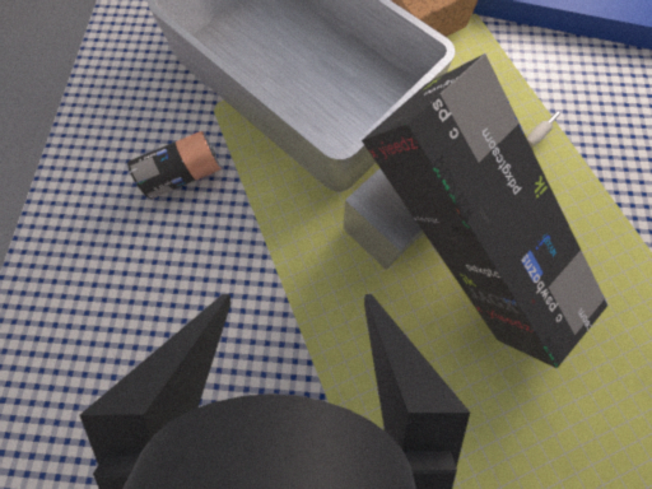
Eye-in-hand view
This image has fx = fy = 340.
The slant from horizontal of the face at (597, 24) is 89°.
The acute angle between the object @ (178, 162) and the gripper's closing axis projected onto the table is 25°.
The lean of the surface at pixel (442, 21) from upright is 0°.
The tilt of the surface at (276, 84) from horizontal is 0°.
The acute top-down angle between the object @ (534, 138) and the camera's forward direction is 49°.
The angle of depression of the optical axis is 74°.
